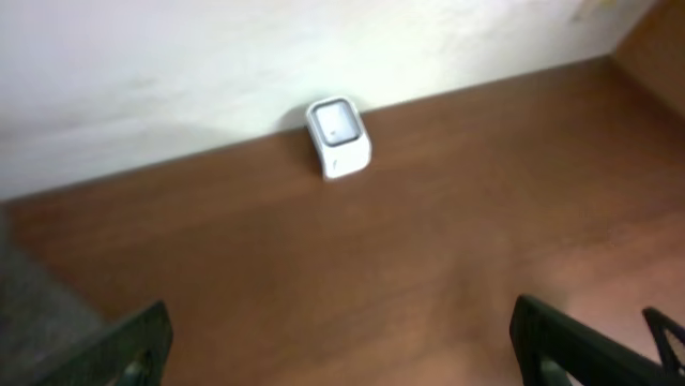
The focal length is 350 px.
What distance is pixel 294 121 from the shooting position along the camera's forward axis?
0.70 m

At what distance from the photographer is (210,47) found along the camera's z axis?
507 millimetres

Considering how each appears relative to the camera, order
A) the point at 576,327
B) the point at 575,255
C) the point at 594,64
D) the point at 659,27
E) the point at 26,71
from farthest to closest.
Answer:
the point at 594,64
the point at 659,27
the point at 575,255
the point at 26,71
the point at 576,327

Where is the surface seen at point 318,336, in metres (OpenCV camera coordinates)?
(-0.036, 0.206, 0.502)

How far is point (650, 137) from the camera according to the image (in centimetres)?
76.6

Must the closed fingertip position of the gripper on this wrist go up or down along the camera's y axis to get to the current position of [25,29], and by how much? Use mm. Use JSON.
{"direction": "up", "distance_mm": 227}

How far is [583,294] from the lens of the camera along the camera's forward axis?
1.838ft

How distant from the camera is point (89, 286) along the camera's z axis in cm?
51.9

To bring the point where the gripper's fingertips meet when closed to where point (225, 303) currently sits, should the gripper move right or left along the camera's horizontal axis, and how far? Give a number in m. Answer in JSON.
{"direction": "left", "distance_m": 0.175}

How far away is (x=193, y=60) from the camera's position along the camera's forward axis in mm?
515

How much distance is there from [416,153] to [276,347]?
43.5 cm

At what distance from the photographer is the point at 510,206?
0.64 meters

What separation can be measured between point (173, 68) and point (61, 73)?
0.14 metres

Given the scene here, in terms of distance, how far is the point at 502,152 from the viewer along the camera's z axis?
0.71 metres

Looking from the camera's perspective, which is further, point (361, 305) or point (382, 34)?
point (382, 34)

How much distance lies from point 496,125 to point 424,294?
1.384ft

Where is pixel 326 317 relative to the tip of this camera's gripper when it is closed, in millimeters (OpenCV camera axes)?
(-23, 151, 422)

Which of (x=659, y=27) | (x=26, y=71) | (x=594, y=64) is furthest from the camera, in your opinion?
(x=594, y=64)

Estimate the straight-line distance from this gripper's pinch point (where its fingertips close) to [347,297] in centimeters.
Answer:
45.8

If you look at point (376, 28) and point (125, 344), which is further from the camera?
point (376, 28)

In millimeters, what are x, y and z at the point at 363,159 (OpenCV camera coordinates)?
(37, -63, 643)

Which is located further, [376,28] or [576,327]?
[376,28]

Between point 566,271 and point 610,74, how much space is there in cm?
61.2

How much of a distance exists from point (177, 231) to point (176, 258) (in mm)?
49

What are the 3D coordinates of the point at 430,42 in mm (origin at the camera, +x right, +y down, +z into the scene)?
(166, -286, 657)

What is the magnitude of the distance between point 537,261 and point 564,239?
0.07 m

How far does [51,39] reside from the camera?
0.42 metres
